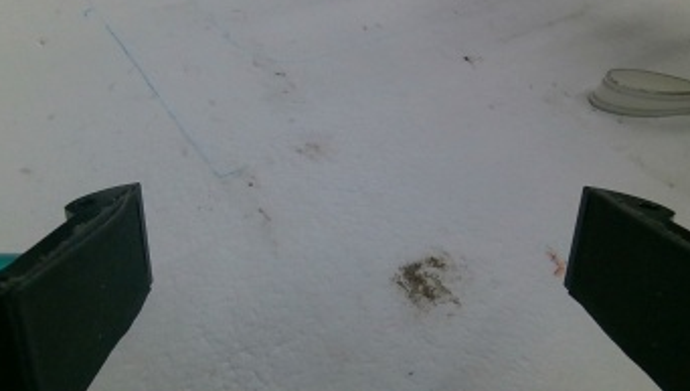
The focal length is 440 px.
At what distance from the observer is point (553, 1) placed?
340mm

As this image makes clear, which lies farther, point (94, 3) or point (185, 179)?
point (94, 3)

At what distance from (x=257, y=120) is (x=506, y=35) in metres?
0.19

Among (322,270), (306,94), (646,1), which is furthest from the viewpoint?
(646,1)

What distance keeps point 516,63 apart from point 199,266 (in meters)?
0.22

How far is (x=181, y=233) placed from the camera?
0.15m

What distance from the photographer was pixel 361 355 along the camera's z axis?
14.0 centimetres

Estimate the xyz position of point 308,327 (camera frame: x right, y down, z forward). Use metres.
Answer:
(-0.012, 0.042, 0.143)

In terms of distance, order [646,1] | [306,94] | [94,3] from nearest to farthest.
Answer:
[306,94] → [94,3] → [646,1]

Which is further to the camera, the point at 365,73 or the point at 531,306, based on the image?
the point at 365,73

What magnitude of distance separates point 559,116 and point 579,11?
14.7 centimetres

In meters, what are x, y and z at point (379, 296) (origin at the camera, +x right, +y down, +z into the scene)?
(0.011, 0.035, 0.155)

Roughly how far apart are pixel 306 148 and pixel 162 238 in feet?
0.24

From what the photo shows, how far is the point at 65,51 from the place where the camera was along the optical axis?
207 millimetres

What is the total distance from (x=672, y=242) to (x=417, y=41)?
0.721 feet

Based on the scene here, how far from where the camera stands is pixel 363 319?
14.8 centimetres

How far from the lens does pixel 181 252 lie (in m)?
0.15

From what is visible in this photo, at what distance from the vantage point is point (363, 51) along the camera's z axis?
251mm

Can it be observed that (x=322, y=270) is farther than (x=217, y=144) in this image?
No

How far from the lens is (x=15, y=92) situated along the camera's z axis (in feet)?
0.60

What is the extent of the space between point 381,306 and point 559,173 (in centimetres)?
11.7

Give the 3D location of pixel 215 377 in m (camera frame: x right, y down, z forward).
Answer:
(-0.038, 0.053, 0.128)

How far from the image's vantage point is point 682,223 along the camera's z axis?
0.21m
